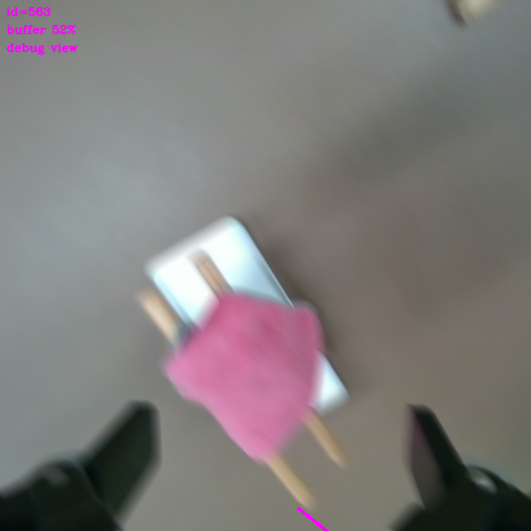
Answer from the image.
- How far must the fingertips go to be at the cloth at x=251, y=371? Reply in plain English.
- The separation between the fingertips and the cloth at x=251, y=371 measures 7.1in.
